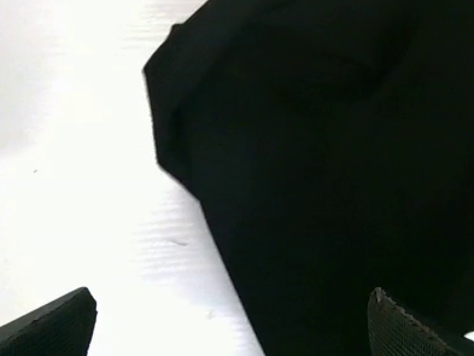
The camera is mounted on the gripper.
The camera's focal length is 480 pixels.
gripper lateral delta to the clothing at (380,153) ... 81 mm to the right
